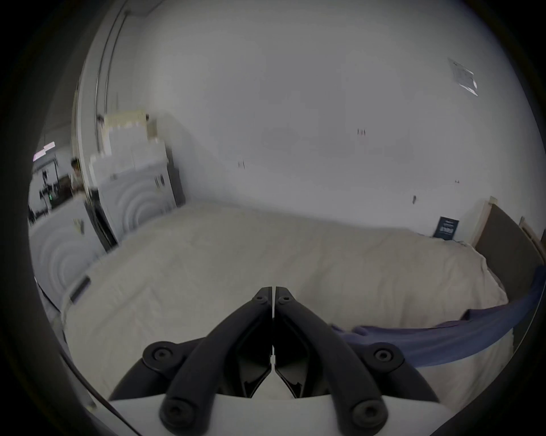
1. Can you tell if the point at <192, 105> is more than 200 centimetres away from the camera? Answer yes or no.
no
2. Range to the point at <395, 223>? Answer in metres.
0.714 metres
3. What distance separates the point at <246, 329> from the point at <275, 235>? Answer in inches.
24.8 inches
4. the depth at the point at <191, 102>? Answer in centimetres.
81.9 centimetres
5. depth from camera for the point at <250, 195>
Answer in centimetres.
99.1 centimetres
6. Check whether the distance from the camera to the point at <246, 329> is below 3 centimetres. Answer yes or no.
no
